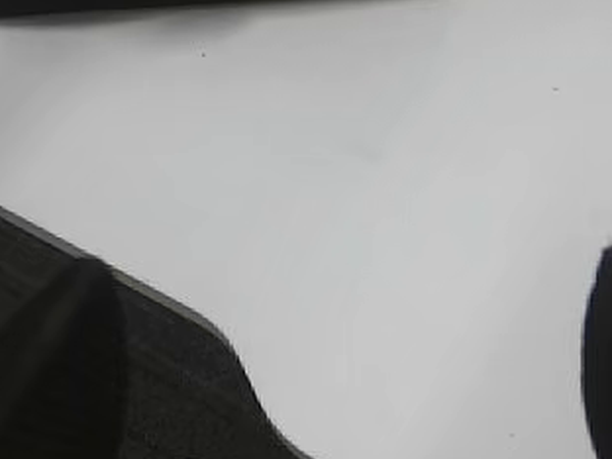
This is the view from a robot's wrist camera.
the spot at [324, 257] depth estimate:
36.0 cm
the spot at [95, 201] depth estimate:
38.5 cm
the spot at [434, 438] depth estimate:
32.4 cm
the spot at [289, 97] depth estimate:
39.4 cm
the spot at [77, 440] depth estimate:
10.6 cm
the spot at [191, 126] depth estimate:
39.5 cm
